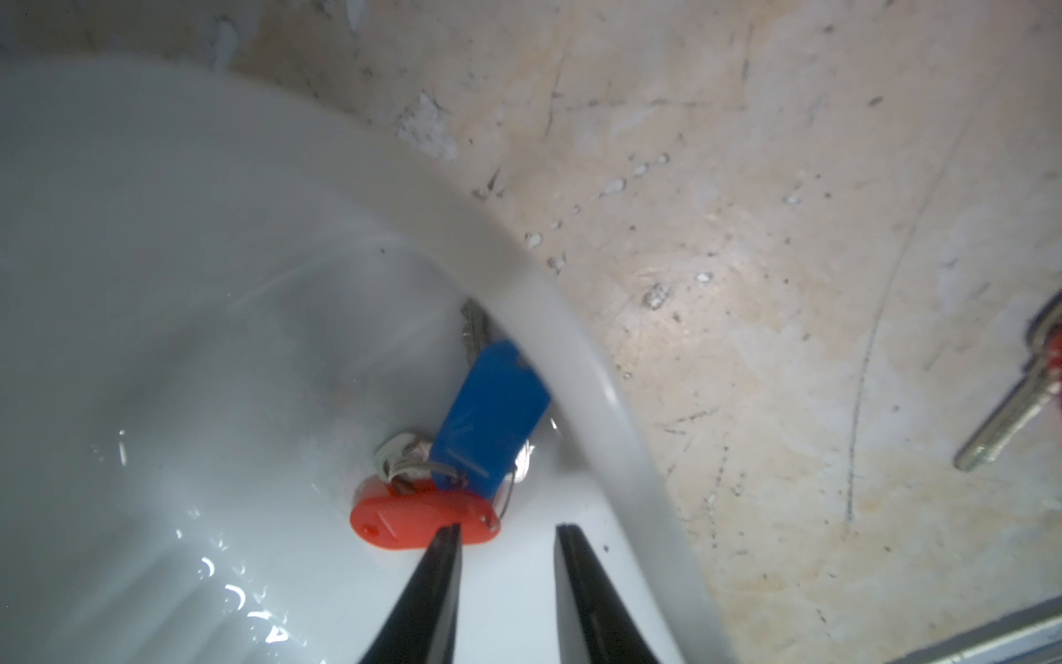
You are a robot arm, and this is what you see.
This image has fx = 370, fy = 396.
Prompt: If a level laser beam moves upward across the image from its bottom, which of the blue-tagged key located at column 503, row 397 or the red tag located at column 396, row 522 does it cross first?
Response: the red tag

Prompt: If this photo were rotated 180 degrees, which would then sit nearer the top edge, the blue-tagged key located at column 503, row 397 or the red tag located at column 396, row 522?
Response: the red tag

